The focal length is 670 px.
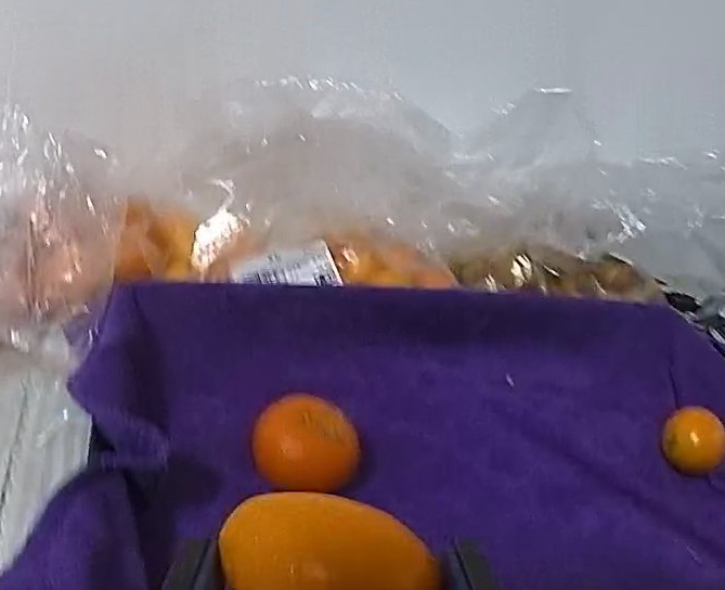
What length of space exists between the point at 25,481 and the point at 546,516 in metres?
0.217

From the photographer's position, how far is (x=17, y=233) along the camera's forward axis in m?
0.312

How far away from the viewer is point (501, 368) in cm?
35.6

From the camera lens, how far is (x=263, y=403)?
0.981 ft

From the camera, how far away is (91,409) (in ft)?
0.738

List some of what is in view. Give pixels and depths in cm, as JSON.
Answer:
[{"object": "mango", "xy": [331, 580], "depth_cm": 10.0}]

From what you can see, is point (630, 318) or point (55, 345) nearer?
point (55, 345)

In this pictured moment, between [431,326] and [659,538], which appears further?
[431,326]

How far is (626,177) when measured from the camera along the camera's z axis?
1.319 feet

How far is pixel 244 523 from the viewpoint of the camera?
0.111 m

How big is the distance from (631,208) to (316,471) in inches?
10.32

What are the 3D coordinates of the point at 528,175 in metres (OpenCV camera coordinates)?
(0.107, -0.079, 0.420)

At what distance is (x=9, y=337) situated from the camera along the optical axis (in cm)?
28.6

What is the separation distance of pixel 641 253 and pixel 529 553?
308mm

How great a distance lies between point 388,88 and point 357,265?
13.8 cm

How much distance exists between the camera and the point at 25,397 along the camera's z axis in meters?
0.280

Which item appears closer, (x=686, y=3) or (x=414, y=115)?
(x=414, y=115)

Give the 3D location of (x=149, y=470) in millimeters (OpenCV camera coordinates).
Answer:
(-71, 57, 208)
